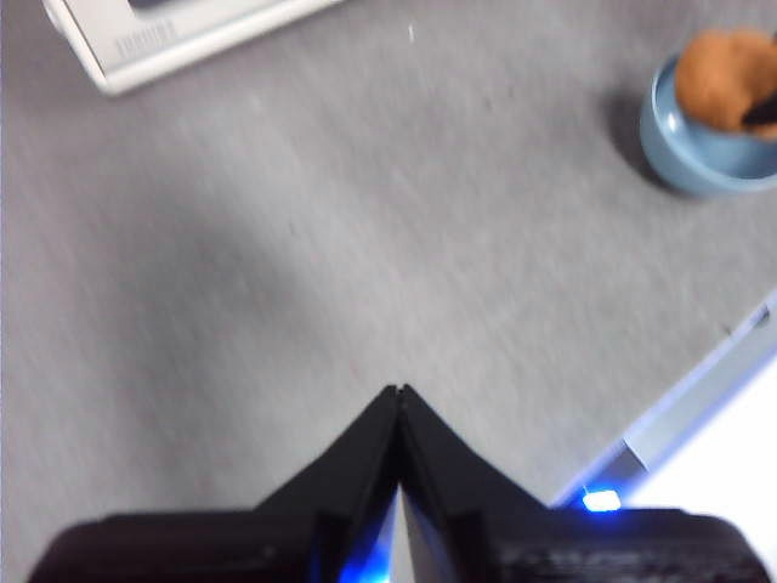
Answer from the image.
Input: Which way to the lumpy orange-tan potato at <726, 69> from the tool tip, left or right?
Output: right
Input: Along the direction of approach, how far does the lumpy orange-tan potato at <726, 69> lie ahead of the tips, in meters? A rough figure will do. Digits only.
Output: 0.32
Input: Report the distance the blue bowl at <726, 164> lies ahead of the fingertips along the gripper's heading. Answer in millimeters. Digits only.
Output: 348
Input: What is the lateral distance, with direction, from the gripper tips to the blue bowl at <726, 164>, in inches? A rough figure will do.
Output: right: 10
